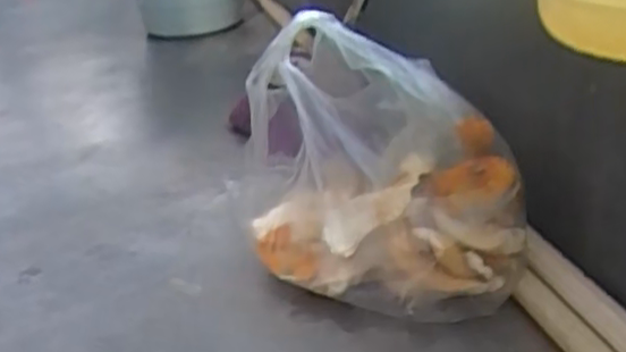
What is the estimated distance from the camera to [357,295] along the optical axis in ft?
2.20

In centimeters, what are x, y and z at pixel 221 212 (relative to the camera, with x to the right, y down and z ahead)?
(-10.8, 4.4, 87.8)

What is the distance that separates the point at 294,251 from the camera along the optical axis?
71.8 centimetres

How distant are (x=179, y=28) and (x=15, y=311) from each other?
0.93 metres

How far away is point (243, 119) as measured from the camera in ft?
3.59

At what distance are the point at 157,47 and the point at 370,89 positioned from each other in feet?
2.86

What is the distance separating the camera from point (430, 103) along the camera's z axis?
68.3 cm

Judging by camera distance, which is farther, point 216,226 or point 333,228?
point 216,226

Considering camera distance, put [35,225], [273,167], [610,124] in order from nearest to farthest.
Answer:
[610,124] < [273,167] < [35,225]

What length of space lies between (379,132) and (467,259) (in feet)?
0.46

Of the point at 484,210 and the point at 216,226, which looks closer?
the point at 484,210

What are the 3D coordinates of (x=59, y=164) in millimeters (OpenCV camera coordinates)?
(-354, -17, 1022)

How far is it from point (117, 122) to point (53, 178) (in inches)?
7.99

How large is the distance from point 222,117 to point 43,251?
45.3cm

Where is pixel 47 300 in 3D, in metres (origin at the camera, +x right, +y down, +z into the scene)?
(-0.268, 0.125, 0.731)

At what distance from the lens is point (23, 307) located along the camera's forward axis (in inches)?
28.74

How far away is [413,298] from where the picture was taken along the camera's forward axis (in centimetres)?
65.5

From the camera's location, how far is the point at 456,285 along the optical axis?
65.7 centimetres

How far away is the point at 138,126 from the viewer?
3.755 ft

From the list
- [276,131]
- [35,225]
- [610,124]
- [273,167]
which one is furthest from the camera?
[35,225]

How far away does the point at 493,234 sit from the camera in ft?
2.17

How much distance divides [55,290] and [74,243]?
0.09 metres

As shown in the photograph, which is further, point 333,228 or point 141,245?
point 141,245
